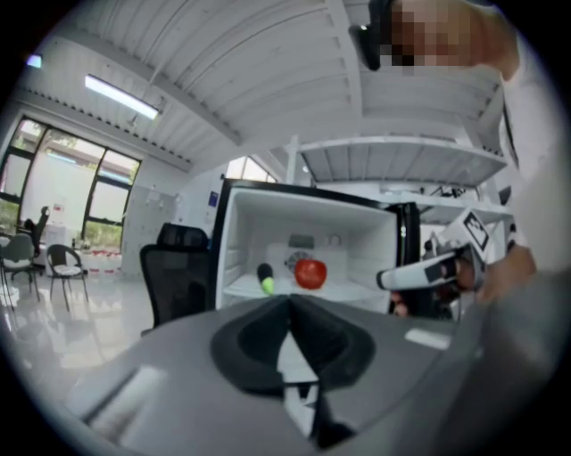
Q: Compute the depth of the point at (235, 157) in camera coordinates.
A: about 230.8 cm
Q: By how much does the camera's distance to the point at (250, 230) exceed its distance to the point at (227, 196)?
A: about 16.0 cm
Q: Which sits further from the lens, the point at (166, 223) or the point at (380, 205)?
A: the point at (166, 223)
Q: is the point at (219, 282) closer than 10 cm to the camera
Yes or no?
A: no
Q: distance camera the point at (232, 210)
A: about 24.9 cm
